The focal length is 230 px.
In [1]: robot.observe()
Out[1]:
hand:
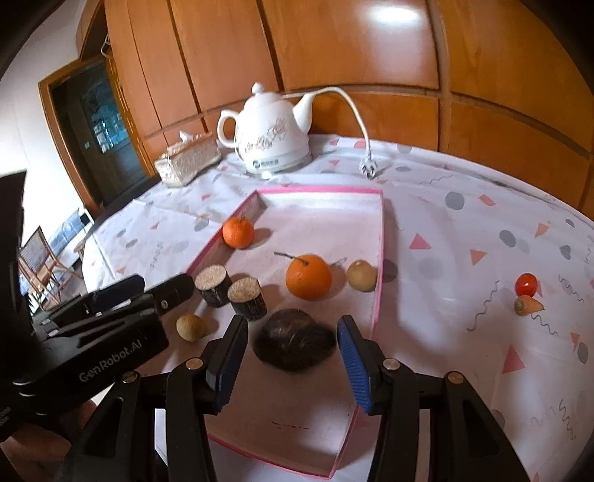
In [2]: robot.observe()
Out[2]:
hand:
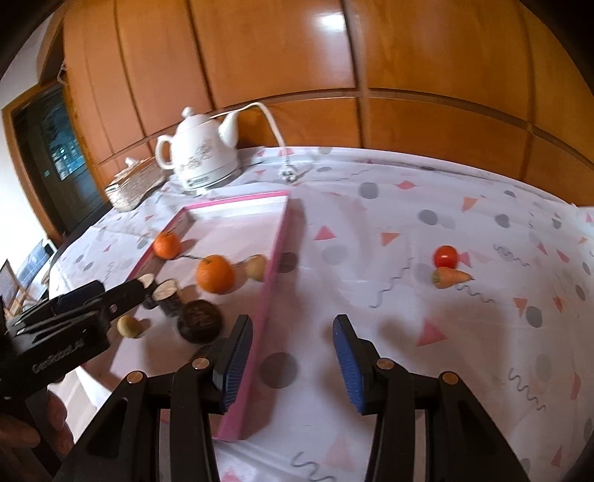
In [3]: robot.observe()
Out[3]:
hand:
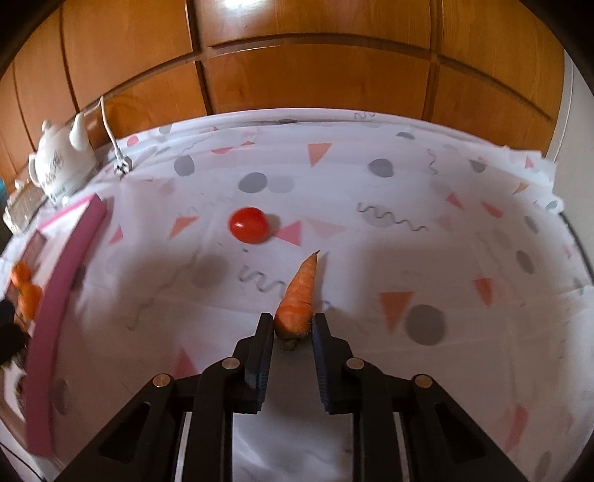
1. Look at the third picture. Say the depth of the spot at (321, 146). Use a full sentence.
In camera coordinates, the spot at (321, 146) has a depth of 21.6 centimetres.
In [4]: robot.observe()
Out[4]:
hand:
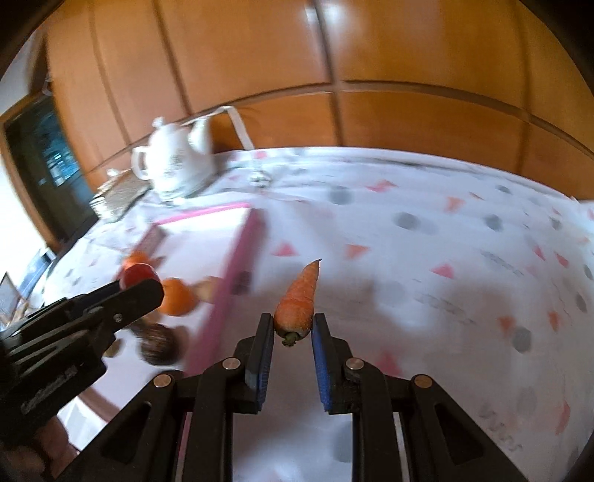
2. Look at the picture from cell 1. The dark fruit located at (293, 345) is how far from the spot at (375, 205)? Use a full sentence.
The straight-line distance between the spot at (375, 205) and the dark fruit located at (293, 345) is 20.8 centimetres.
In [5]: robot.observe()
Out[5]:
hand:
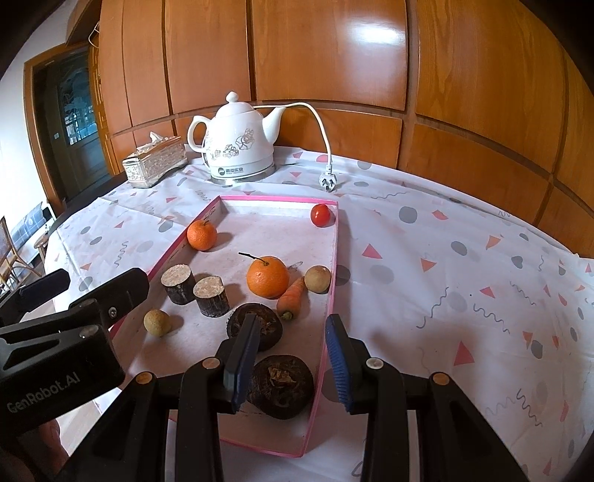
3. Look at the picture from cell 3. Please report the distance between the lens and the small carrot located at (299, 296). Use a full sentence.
The depth at the small carrot located at (299, 296) is 12.3 centimetres.
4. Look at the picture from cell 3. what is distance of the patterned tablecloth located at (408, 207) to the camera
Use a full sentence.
From where the picture was taken, the patterned tablecloth located at (408, 207) is about 19.0 centimetres away.
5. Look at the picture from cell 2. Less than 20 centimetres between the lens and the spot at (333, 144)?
No.
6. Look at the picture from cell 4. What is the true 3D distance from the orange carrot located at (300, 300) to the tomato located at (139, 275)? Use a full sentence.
Taking depth into account, the orange carrot located at (300, 300) and the tomato located at (139, 275) are 10.3 centimetres apart.
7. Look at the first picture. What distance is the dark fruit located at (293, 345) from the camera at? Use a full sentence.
The distance between the lens and the dark fruit located at (293, 345) is 14.4 centimetres.
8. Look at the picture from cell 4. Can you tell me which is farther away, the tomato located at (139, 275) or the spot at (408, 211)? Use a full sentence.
Of the pair the tomato located at (139, 275) and the spot at (408, 211), the one farther out is the spot at (408, 211).
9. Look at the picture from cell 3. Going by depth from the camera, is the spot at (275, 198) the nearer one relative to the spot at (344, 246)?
No.
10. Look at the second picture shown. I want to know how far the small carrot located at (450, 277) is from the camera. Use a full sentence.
The distance between the lens and the small carrot located at (450, 277) is 18.4 centimetres.
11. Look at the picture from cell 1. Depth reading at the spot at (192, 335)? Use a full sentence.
Judging by eye, the spot at (192, 335) is 17.9 centimetres from the camera.
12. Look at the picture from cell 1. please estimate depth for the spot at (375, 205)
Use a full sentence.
The spot at (375, 205) appears at a camera distance of 27.3 centimetres.
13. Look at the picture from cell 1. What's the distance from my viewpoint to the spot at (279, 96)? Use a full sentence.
From where the picture was taken, the spot at (279, 96) is about 36.8 centimetres away.
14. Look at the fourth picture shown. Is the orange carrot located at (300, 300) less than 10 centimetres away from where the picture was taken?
No.
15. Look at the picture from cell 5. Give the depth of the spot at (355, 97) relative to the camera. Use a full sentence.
The distance between the lens and the spot at (355, 97) is 37.5 centimetres.
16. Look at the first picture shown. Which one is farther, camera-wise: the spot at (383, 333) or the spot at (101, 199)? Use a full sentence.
Comparing the spot at (101, 199) and the spot at (383, 333), the more distant object is the spot at (101, 199).
